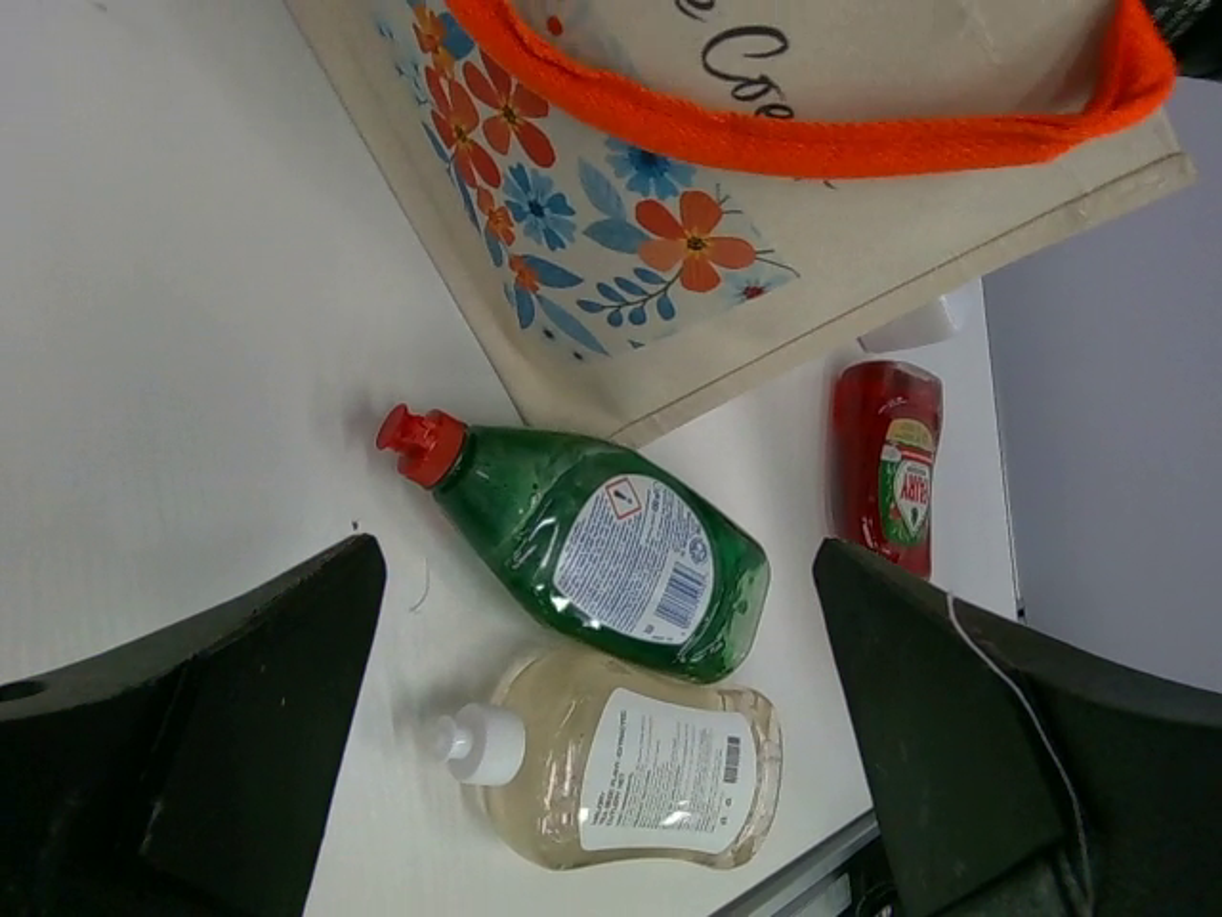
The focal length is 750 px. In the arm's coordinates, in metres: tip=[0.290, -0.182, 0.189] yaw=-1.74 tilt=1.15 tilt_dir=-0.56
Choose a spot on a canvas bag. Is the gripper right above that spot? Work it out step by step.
Canvas bag: pixel (634, 285)
Where the gripper would land: (301, 563)
Offset right in the picture ~ 0.078 m
Offset up in the picture ~ 0.102 m
Picture right, in the arm's axes = (cos(yaw), sin(yaw)) = (cos(-1.74), sin(-1.74)) = (-0.168, -0.986)
Picture up, in the arm's axes = (-sin(yaw), cos(yaw)) = (0.986, -0.168)
Move = offset right * picture right + offset up * picture up = 0.078 * (-0.168, -0.986) + 0.102 * (0.986, -0.168) = (0.087, -0.094) m
Goal = tip + move = (0.290, -0.182) + (0.087, -0.094) = (0.377, -0.276) m
Distance to move = sqrt(0.087**2 + (-0.094)**2) = 0.128 m
Lined up (within 0.02 m)? 0.128 >= 0.02, so no
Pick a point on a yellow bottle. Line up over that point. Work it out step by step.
Yellow bottle: pixel (600, 759)
Where the gripper would land: (301, 563)
Offset right in the picture ~ 0.113 m
Offset up in the picture ~ -0.080 m
Picture right, in the arm's axes = (cos(yaw), sin(yaw)) = (cos(-1.74), sin(-1.74)) = (-0.168, -0.986)
Picture up, in the arm's axes = (-sin(yaw), cos(yaw)) = (0.986, -0.168)
Move = offset right * picture right + offset up * picture up = 0.113 * (-0.168, -0.986) + (-0.080) * (0.986, -0.168) = (-0.098, -0.098) m
Goal = tip + move = (0.290, -0.182) + (-0.098, -0.098) = (0.192, -0.280) m
Distance to move = sqrt((-0.098)**2 + (-0.098)**2) = 0.139 m
Lined up to begin with (within 0.02 m)? 0.139 >= 0.02, so no
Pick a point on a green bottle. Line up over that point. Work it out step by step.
Green bottle: pixel (617, 558)
Where the gripper would land: (301, 563)
Offset right in the picture ~ 0.121 m
Offset up in the picture ~ 0.003 m
Picture right, in the arm's axes = (cos(yaw), sin(yaw)) = (cos(-1.74), sin(-1.74)) = (-0.168, -0.986)
Picture up, in the arm's axes = (-sin(yaw), cos(yaw)) = (0.986, -0.168)
Move = offset right * picture right + offset up * picture up = 0.121 * (-0.168, -0.986) + 0.003 * (0.986, -0.168) = (-0.017, -0.120) m
Goal = tip + move = (0.290, -0.182) + (-0.017, -0.120) = (0.273, -0.302) m
Distance to move = sqrt((-0.017)**2 + (-0.120)**2) = 0.121 m
Lined up to begin with (within 0.02 m)? 0.121 >= 0.02, so no
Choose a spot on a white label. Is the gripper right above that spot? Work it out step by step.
White label: pixel (669, 782)
Where the gripper would land: (301, 563)
Offset right in the picture ~ 0.153 m
Offset up in the picture ~ -0.096 m
Picture right, in the arm's axes = (cos(yaw), sin(yaw)) = (cos(-1.74), sin(-1.74)) = (-0.168, -0.986)
Picture up, in the arm's axes = (-sin(yaw), cos(yaw)) = (0.986, -0.168)
Move = offset right * picture right + offset up * picture up = 0.153 * (-0.168, -0.986) + (-0.096) * (0.986, -0.168) = (-0.120, -0.135) m
Goal = tip + move = (0.290, -0.182) + (-0.120, -0.135) = (0.170, -0.317) m
Distance to move = sqrt((-0.120)**2 + (-0.135)**2) = 0.181 m
Lined up (within 0.02 m)? 0.181 >= 0.02, so no
